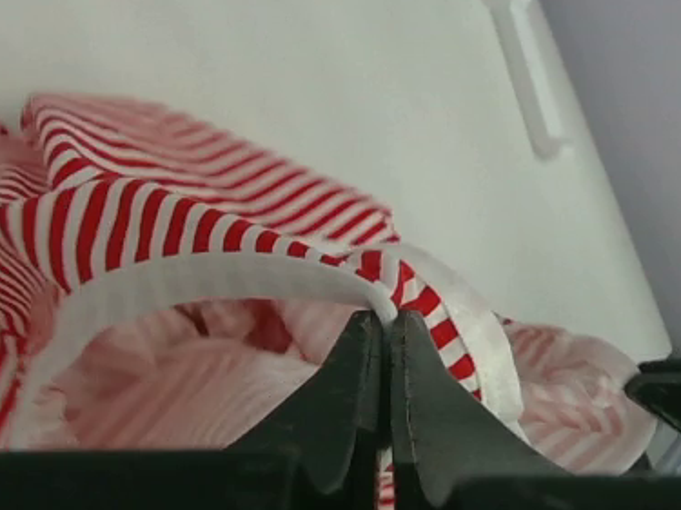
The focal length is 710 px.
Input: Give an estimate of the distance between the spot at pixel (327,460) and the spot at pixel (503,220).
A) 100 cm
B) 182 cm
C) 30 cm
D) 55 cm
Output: D)
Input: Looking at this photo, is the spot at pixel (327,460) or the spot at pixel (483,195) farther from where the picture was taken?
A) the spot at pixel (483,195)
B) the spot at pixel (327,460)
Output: A)
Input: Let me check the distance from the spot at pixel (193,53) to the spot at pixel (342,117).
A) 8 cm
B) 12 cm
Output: B)
